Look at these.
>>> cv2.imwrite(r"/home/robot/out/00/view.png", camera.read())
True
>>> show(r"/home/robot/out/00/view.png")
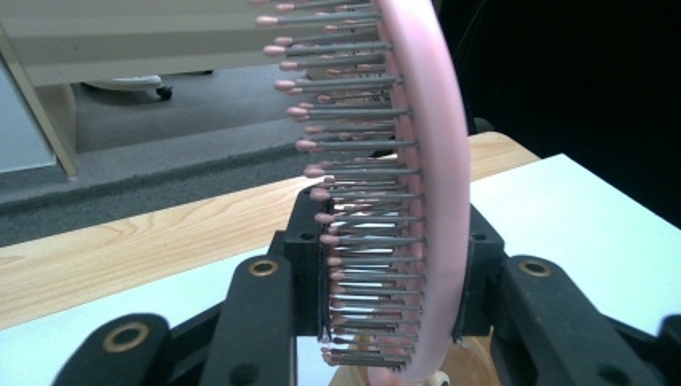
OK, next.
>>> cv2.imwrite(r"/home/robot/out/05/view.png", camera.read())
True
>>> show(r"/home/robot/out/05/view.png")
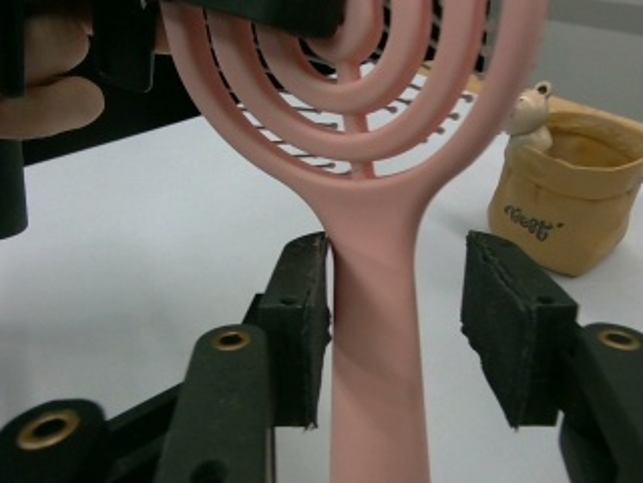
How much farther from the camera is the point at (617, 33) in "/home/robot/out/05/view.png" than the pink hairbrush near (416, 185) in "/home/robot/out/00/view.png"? 111.1 cm
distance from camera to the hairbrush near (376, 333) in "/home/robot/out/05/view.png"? 8.2 cm
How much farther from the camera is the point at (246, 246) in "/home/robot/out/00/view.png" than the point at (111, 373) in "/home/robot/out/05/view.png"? 5.5 cm
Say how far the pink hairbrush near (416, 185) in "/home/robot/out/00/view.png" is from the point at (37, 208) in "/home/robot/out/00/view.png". 139.9 cm
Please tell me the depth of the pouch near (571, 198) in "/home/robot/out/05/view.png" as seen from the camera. 22.6 cm
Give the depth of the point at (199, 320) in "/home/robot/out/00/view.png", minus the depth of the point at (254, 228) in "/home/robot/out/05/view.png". -28.1 cm
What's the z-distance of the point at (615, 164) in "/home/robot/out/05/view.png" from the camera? 25.1 cm
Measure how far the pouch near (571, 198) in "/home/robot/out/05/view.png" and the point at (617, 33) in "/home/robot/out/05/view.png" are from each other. 133.0 cm
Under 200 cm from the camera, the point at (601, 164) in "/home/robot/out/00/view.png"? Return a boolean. true
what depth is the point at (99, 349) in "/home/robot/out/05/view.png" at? 27.4 cm
